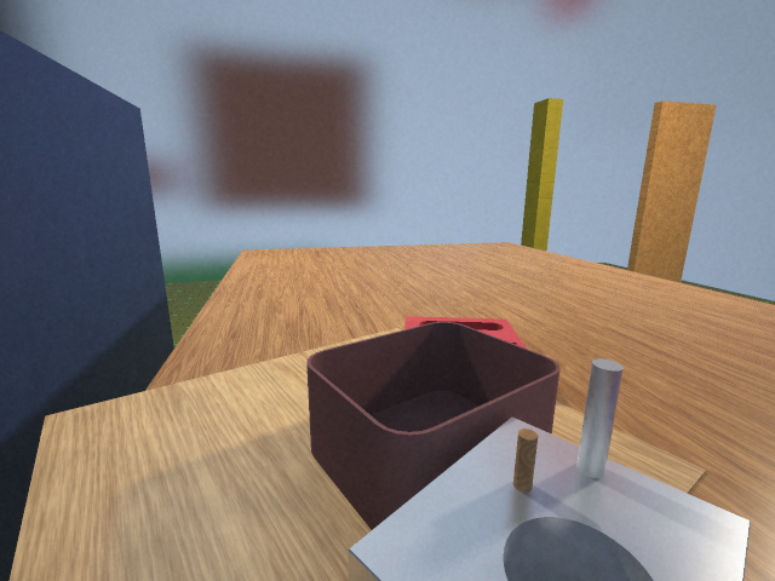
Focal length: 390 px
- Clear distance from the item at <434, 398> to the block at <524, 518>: 0.6 cm
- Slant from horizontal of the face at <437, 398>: 0°
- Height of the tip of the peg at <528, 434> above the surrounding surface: 2.8 cm
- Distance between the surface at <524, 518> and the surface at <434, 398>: 21.6 cm
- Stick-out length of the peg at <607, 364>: 5.7 cm
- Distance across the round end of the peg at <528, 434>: 0.9 cm
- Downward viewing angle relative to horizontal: 15°
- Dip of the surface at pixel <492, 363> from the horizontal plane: 90°
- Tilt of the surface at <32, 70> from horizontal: 90°
